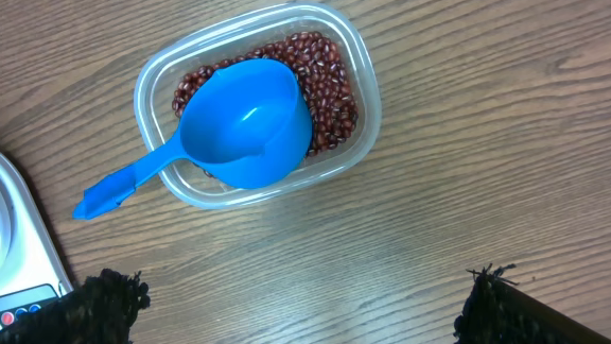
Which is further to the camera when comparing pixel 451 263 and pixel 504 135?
pixel 451 263

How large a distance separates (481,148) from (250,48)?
0.21 m

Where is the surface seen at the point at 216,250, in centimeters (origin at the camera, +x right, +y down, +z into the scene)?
(-8.4, 7.4, 32.7)

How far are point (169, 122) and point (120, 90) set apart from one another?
0.265 ft

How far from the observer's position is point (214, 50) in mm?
234

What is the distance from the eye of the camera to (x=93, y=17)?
0.29 m

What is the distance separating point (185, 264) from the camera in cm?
33.1

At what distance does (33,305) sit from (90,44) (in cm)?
24.5

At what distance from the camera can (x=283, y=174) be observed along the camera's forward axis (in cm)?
22.5

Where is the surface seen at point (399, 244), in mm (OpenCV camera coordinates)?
(88, 68, 323)

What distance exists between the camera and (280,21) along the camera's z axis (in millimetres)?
222

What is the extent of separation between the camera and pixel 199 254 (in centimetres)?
32.8

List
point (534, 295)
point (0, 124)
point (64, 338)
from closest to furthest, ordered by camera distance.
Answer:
point (64, 338), point (0, 124), point (534, 295)

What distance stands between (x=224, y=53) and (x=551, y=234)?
328 millimetres

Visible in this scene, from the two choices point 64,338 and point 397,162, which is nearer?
point 64,338

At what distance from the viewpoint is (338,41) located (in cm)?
24.1

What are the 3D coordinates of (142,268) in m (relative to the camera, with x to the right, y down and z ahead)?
(-0.157, 0.093, 0.332)

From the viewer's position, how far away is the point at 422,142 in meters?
0.30

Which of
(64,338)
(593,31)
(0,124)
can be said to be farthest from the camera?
(0,124)

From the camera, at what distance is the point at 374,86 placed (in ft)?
0.74

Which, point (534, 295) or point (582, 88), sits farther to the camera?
point (534, 295)

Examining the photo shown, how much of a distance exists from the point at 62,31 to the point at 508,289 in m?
0.36

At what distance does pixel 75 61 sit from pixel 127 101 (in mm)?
55
